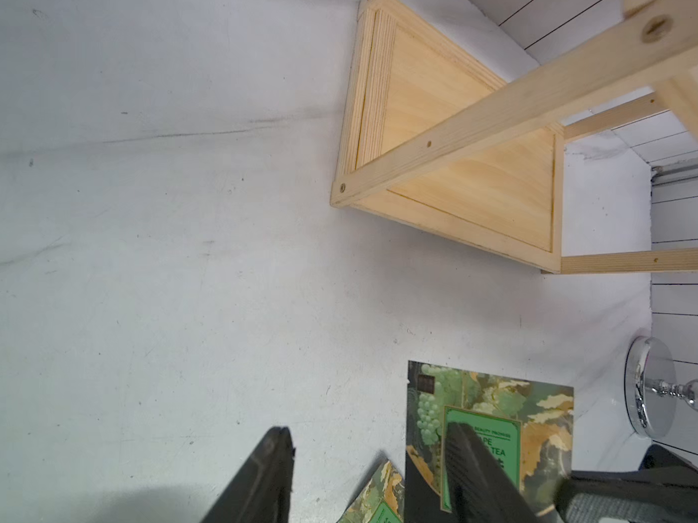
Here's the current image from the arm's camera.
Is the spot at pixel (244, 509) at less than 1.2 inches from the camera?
no
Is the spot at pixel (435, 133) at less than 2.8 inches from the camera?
no
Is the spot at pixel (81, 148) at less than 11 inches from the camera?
yes
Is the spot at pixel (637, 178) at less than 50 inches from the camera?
yes
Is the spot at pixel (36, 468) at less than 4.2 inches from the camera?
no
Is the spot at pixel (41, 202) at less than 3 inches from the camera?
no
